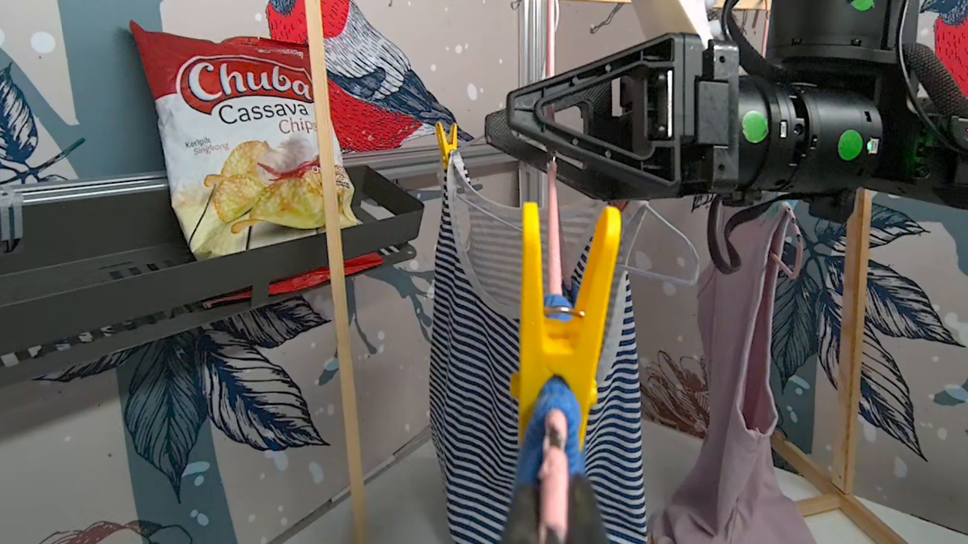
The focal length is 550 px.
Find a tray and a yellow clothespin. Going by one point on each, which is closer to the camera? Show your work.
Tray: pixel (10, 309), depth ≈ 33.9 cm
Yellow clothespin: pixel (566, 342), depth ≈ 10.6 cm
Compare the depths: 10.6 < 33.9
Answer: yellow clothespin
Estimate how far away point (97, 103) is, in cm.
51.5
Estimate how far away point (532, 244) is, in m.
0.123
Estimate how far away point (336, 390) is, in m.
0.782
